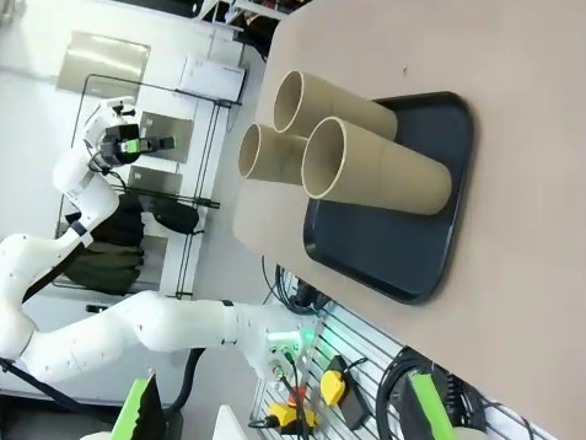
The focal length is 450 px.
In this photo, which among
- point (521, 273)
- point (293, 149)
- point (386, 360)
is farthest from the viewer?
point (386, 360)

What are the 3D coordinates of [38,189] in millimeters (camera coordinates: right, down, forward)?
(-2425, -333, 3774)

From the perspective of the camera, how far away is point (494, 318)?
41.3 centimetres

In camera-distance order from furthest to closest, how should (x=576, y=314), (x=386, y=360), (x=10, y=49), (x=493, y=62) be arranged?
(x=10, y=49)
(x=386, y=360)
(x=493, y=62)
(x=576, y=314)

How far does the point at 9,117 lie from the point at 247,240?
12.338ft

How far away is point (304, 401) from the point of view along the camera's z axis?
0.930 m

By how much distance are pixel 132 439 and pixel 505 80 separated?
1.618 ft

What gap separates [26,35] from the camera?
3.510 m

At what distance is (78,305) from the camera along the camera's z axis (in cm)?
383.2

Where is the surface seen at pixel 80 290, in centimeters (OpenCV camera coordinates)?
(-200.8, 64.3, 382.8)

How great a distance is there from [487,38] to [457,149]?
14.5cm

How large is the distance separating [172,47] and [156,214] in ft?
5.494

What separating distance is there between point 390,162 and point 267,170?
0.242 meters

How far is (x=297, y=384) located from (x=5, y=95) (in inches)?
161.39

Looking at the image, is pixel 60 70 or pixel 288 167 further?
pixel 60 70

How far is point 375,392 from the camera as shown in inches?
30.02

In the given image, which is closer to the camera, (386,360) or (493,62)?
(493,62)

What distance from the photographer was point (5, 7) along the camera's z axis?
3.352 metres

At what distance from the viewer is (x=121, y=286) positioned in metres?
3.844

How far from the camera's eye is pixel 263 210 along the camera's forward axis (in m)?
1.001

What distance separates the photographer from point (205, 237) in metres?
4.276

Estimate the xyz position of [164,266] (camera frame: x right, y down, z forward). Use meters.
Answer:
(-1.267, 0.443, 4.221)

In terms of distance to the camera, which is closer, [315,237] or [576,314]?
[576,314]
